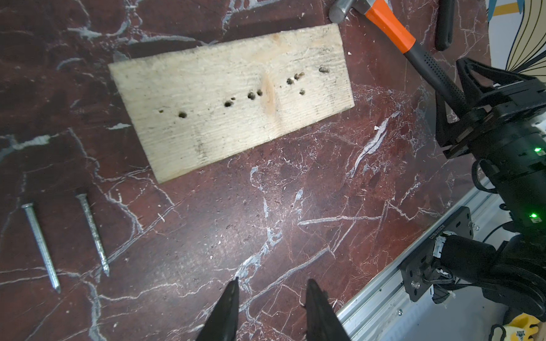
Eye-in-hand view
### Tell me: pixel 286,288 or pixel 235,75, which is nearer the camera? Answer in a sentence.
Of pixel 286,288 and pixel 235,75, nearest the camera position is pixel 235,75.

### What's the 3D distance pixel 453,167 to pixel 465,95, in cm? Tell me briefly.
The Euclidean distance from pixel 453,167 to pixel 465,95 measures 17.8 cm.

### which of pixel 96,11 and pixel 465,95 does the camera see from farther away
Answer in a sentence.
In terms of distance to the camera, between pixel 96,11 and pixel 465,95 the larger belongs to pixel 465,95.

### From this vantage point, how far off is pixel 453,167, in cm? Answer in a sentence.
From the viewpoint of this photo, pixel 453,167 is 38.8 cm away.

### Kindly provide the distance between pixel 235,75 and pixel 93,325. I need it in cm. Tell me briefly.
Pixel 235,75 and pixel 93,325 are 22.6 cm apart.

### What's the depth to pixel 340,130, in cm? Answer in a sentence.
Seen from the camera, pixel 340,130 lies at a depth of 26.9 cm.

